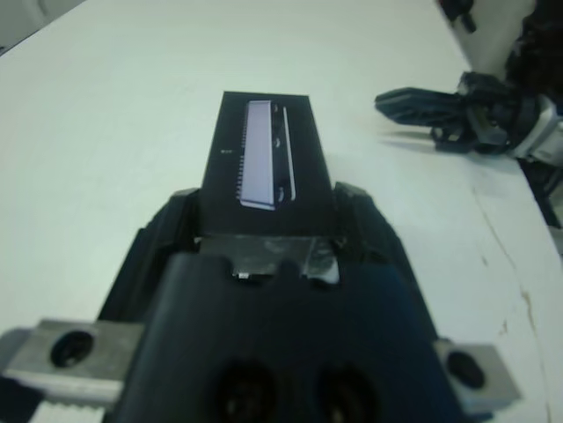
Which of the surface at (x=95, y=174) and the surface at (x=391, y=76) is the camera farther from?
the surface at (x=391, y=76)
Which of the surface at (x=71, y=39) and the surface at (x=301, y=227) is the camera farther from?
the surface at (x=71, y=39)
Which of the surface at (x=163, y=364) and the surface at (x=533, y=173) is the camera farther from?
the surface at (x=533, y=173)
